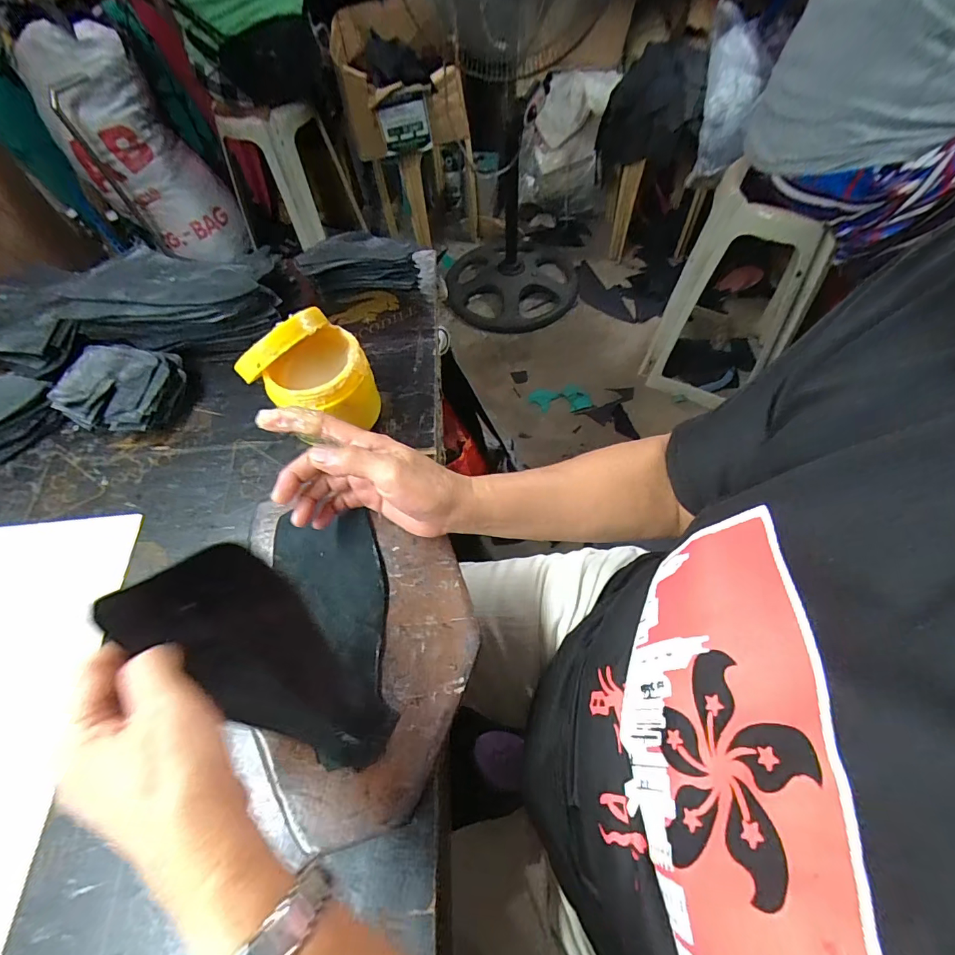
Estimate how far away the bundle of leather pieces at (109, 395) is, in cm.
49.4
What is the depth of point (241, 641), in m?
0.275
